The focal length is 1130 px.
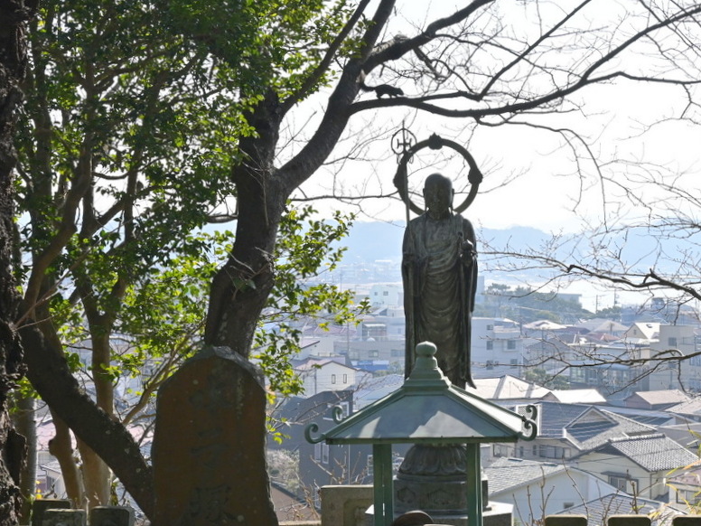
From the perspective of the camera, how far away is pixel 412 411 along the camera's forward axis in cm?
530

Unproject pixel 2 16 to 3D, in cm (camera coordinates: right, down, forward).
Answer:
(-153, -109, 510)

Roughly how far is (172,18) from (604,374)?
10.6 meters

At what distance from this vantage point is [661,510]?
33.3 feet

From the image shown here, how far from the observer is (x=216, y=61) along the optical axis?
9091mm

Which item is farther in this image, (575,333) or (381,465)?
(575,333)

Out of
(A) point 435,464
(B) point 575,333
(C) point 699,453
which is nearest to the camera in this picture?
(A) point 435,464

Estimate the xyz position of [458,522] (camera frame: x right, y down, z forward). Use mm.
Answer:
(700, 1686, 7283)

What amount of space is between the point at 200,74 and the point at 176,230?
4.21ft

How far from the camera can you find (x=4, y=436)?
477 cm

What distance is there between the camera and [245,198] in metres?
11.5

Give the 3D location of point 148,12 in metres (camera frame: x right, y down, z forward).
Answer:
(-1.53, -1.90, 8.68)

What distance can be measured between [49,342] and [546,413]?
29.9 ft

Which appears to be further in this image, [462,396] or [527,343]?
[527,343]

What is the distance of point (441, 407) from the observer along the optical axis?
5.32 m

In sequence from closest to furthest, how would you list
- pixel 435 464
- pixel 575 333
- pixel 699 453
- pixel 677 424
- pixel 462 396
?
pixel 462 396 → pixel 435 464 → pixel 699 453 → pixel 575 333 → pixel 677 424

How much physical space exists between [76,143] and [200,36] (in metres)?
1.34

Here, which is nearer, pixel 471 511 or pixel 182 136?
pixel 471 511

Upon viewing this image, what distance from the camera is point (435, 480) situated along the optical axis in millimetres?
7652

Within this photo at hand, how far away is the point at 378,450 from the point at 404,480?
2354 millimetres

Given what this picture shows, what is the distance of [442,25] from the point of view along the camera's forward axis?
12408 millimetres

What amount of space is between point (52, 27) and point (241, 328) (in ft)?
11.4

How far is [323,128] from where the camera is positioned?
12.1 m
